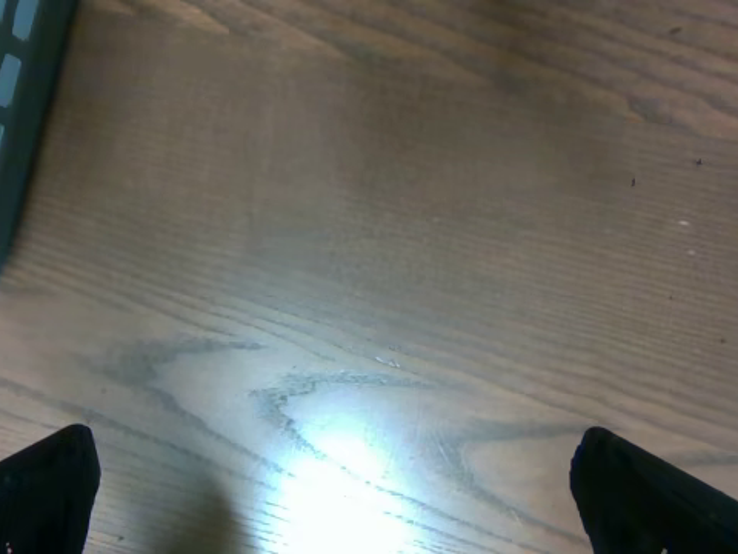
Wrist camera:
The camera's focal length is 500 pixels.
viewer distance to pixel (339, 388): 30.8 cm
distance from pixel (455, 250) to pixel (643, 74): 14.6 cm
pixel (22, 199) camera distance: 29.7 cm
pixel (455, 106) distance from viewpoint: 29.8 cm
